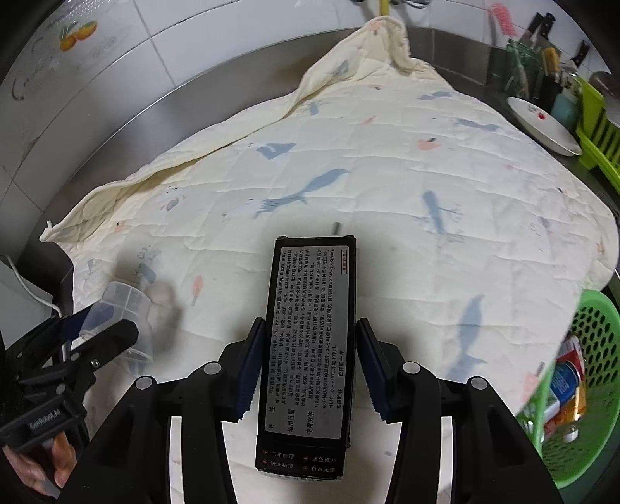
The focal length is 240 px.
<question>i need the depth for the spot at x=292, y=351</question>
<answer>10.4 centimetres</answer>
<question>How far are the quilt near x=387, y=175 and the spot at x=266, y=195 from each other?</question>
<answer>12.4 centimetres</answer>
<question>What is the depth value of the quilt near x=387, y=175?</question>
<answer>21.9 centimetres</answer>
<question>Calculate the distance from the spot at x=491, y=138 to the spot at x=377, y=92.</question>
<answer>20.1 centimetres</answer>
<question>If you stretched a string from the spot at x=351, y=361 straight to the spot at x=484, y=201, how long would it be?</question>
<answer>20.6 centimetres</answer>
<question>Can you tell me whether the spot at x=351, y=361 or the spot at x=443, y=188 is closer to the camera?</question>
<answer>The spot at x=351, y=361</answer>
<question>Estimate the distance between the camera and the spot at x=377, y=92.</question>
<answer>31.4 centimetres</answer>
